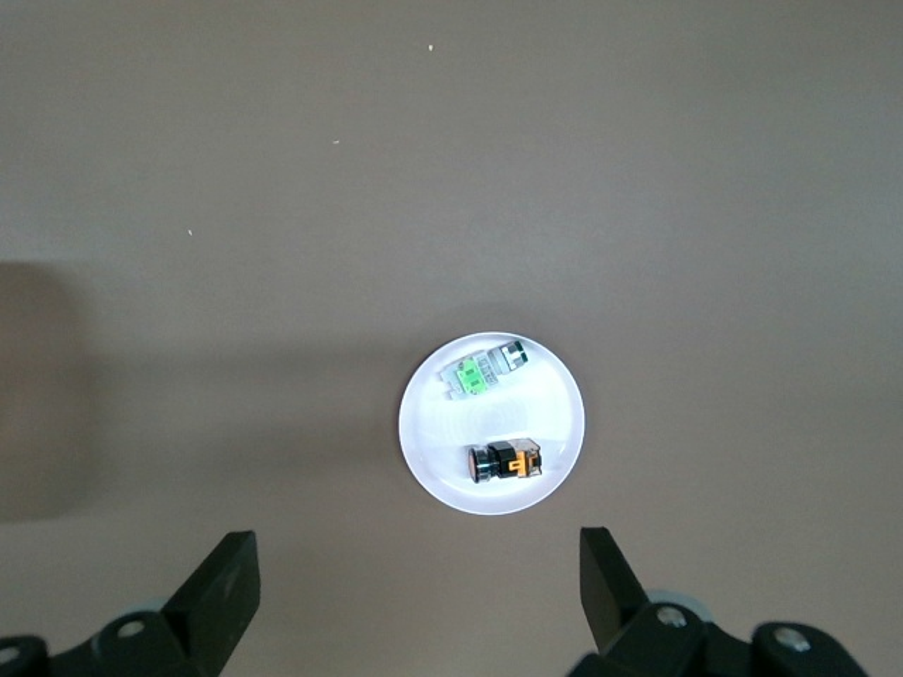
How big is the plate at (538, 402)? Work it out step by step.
True size ≈ 18.4 cm
Edge pixels: (400, 423), (583, 423)
Size in pixels = 583 - 400 = 183 px
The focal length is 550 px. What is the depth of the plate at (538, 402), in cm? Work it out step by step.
Depth = focal length × true size / size in pixels = 550 × 18.4 / 183 = 55.3 cm
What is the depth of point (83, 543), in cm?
55.0
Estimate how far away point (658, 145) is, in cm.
54.1
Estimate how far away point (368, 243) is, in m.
0.538
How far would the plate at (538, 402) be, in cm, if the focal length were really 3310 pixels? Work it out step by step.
Depth = focal length × true size / size in pixels = 3310 × 18.4 / 183 = 332.8 cm
